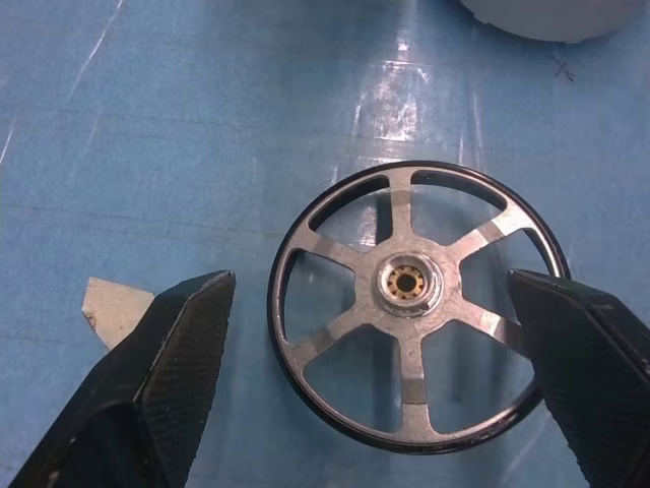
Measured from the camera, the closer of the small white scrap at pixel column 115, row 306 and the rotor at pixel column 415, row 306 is the rotor.
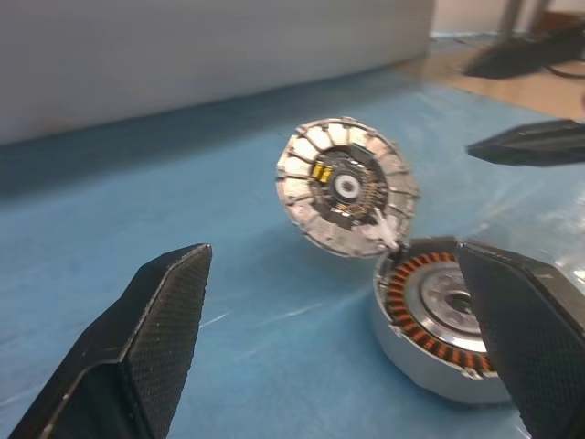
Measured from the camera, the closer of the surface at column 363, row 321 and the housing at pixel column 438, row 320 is the housing at pixel column 438, row 320.
